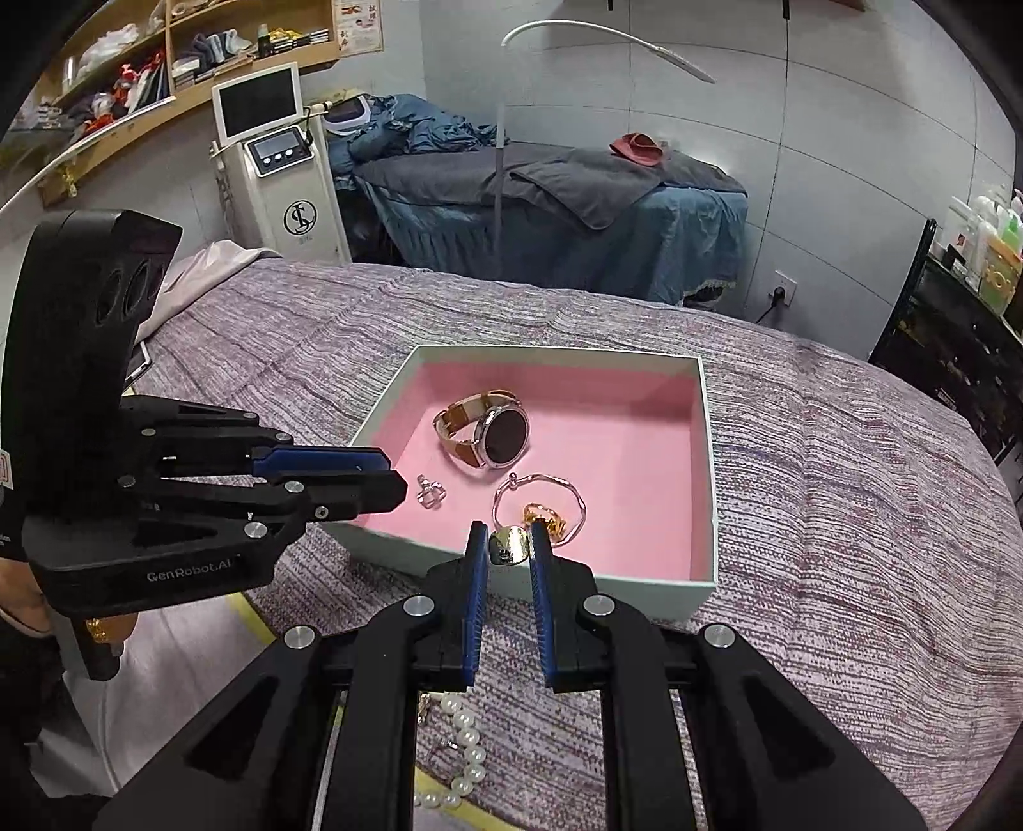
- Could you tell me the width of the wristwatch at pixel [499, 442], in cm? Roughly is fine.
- 6 centimeters.
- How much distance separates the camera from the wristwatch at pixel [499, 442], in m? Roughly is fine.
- 0.24 meters.
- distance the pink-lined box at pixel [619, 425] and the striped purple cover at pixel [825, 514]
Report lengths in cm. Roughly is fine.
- 15 centimeters.
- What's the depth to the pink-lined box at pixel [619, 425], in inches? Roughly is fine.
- 10 inches.
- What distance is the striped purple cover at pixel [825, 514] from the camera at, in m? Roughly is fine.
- 0.18 meters.
